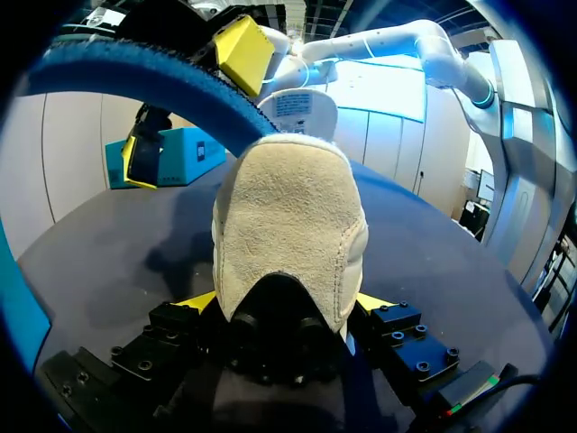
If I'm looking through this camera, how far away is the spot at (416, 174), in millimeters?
Roughly 1962 millimeters.
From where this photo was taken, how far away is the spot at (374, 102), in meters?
Roughly 1.309 meters.
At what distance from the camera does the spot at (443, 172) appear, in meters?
Roughly 1.804 meters.
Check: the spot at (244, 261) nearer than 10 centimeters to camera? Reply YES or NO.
YES.
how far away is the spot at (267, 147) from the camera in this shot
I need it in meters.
Roughly 0.061 meters.
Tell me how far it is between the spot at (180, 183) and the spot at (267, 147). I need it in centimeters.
Roughly 42.8 centimeters.
